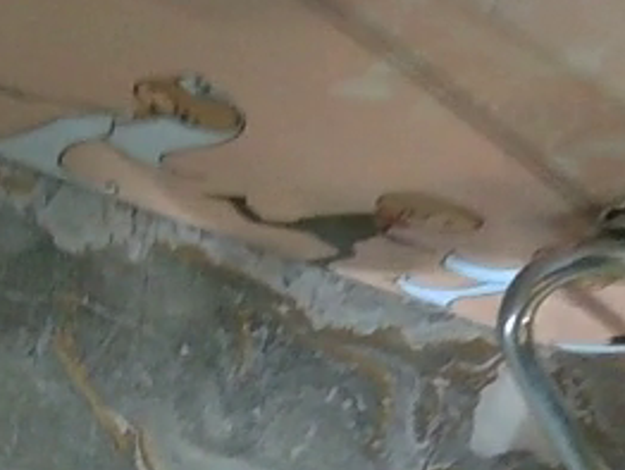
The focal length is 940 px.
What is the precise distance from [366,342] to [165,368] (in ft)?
0.111

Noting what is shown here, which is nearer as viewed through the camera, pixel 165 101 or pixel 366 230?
pixel 165 101

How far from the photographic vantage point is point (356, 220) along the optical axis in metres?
0.120

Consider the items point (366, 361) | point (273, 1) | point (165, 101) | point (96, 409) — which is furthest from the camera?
point (366, 361)

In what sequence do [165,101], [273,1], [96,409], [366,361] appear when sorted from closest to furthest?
[273,1] → [165,101] → [96,409] → [366,361]

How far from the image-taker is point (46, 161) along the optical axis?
0.393 ft

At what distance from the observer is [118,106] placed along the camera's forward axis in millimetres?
102

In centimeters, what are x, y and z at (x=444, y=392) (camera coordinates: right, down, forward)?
(2.2, 2.6, 15.4)

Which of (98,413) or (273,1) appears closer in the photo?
(273,1)

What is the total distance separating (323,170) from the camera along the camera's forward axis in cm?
10.7

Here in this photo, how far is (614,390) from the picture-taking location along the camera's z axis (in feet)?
0.579

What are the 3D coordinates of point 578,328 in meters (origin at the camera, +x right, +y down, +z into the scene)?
(0.045, 0.015, 0.153)

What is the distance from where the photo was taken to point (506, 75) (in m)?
0.082

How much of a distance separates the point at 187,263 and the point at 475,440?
0.191ft

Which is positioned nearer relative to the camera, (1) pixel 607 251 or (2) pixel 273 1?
(2) pixel 273 1

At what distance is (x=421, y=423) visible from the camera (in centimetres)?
14.9

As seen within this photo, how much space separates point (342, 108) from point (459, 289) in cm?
5.6

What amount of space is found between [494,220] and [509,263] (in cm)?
1.5

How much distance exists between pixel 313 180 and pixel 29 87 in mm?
31

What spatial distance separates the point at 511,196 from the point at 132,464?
2.33 inches

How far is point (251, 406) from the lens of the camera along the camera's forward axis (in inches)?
5.24

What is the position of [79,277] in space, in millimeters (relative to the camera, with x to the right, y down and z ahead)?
(-29, 6, 124)

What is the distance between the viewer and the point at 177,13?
0.272 feet
